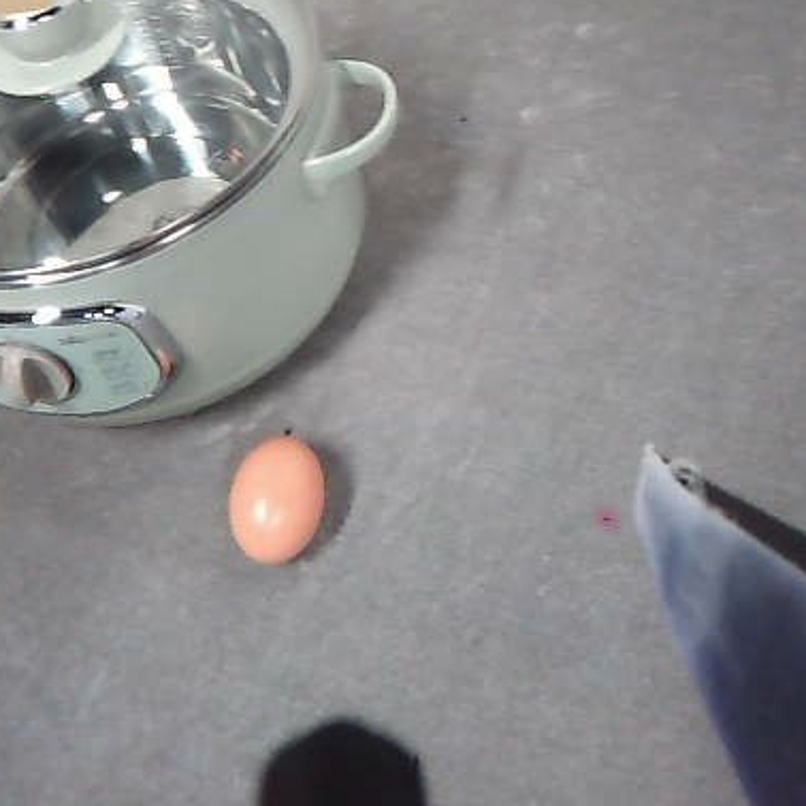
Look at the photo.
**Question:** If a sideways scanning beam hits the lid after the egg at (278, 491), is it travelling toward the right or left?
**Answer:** left

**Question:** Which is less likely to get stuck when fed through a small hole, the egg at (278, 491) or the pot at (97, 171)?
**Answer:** the egg

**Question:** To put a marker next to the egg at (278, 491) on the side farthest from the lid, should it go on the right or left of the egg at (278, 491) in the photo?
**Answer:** right

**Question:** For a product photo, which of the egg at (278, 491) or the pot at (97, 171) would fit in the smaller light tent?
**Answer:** the egg

